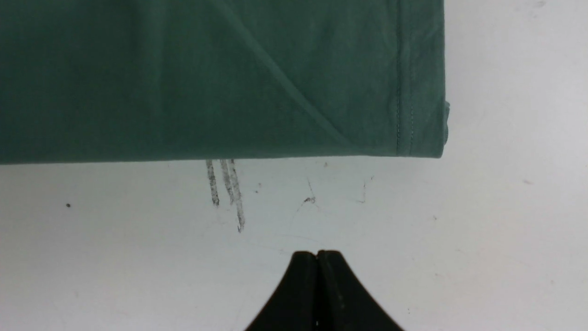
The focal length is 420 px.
Estimate the distance from the camera to the point at [387, 86].
Answer: Relative to the camera, the point at [387, 86] sits at a depth of 236 mm.
Estimate how far from the lens the point at [198, 137] is.
Answer: The point at [198, 137] appears at a camera distance of 257 mm.
The point at [306, 143] is less than 500 mm from camera, true? Return a boolean.
Answer: True
